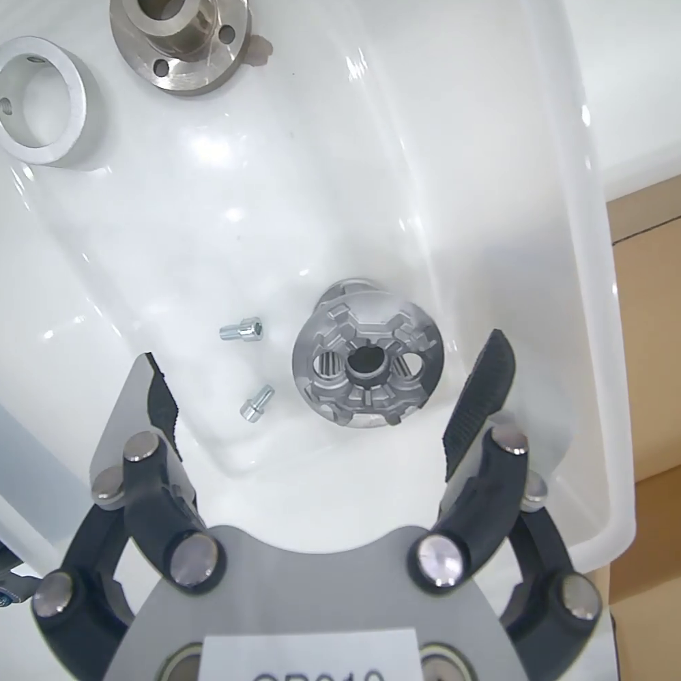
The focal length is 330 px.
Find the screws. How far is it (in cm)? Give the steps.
Position in the image: (243, 331)
Edges: (220, 329), (262, 329)
Apparent span = 262 − 220 = 42 px
Actual span ≈ 2.4 cm
Distance = focal length × actual span ÷ apparent span = 330 × 2.4 ÷ 42 = 18.9 cm
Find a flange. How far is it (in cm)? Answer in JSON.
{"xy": [179, 26], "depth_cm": 11.5}
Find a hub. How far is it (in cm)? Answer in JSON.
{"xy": [368, 361], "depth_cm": 11.1}
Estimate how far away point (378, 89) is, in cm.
14.2
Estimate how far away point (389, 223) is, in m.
0.17
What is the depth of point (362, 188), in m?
0.16
